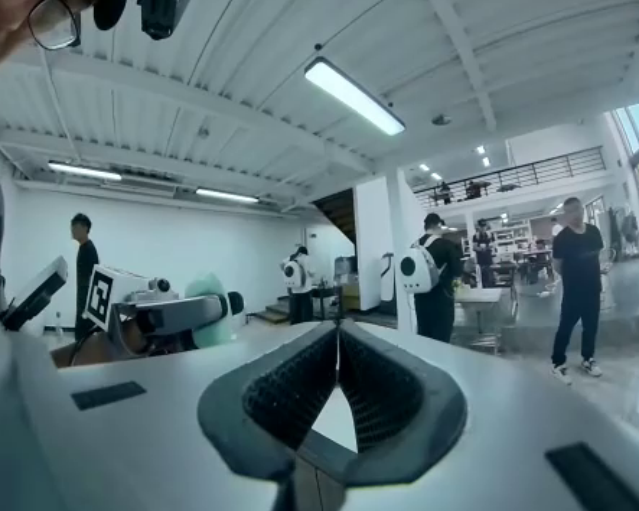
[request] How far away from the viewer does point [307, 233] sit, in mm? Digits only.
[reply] 5892
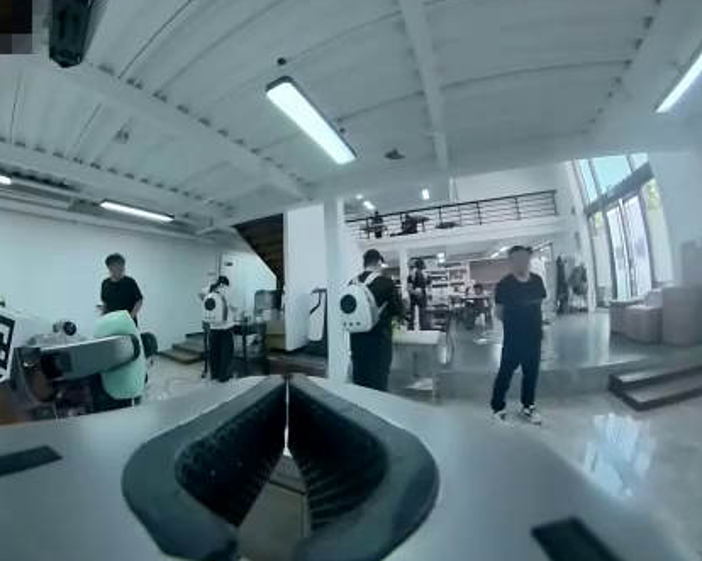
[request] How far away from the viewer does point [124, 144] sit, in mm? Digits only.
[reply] 1746
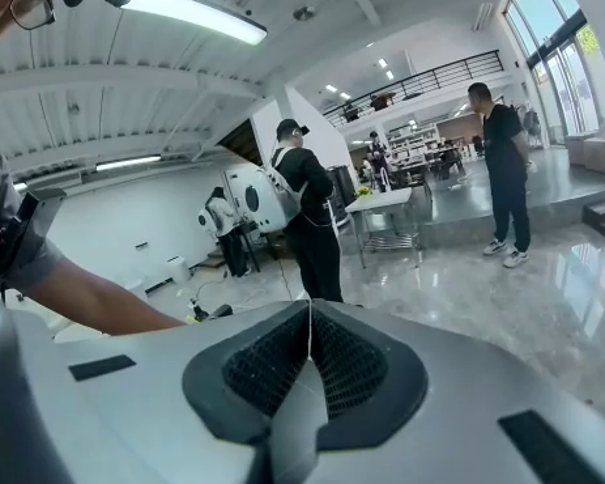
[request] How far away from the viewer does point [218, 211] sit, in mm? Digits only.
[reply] 3046
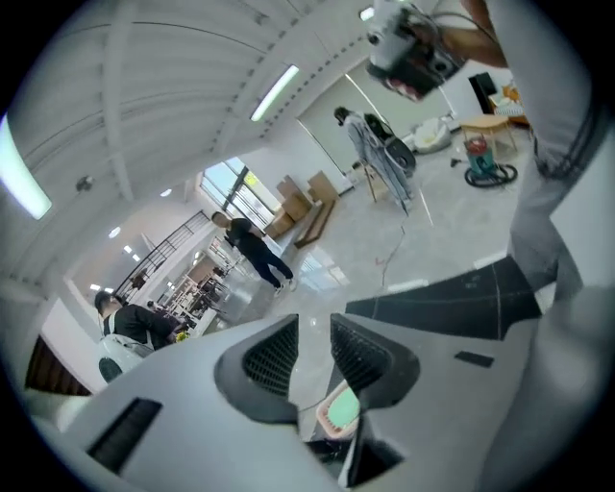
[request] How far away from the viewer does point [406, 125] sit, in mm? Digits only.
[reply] 2463
